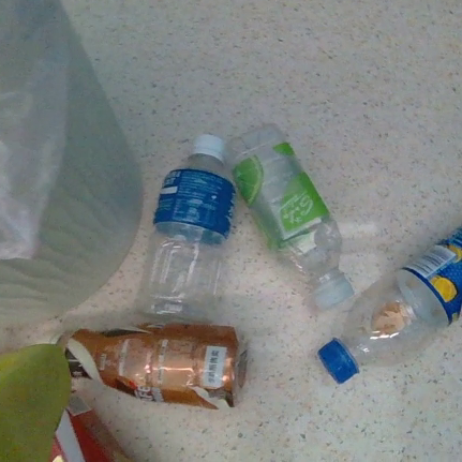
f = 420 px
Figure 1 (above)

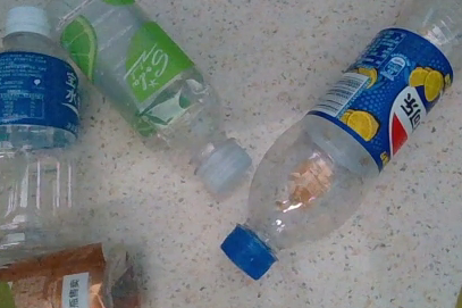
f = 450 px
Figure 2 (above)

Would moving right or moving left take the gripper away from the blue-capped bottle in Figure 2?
left
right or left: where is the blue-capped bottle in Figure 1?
right
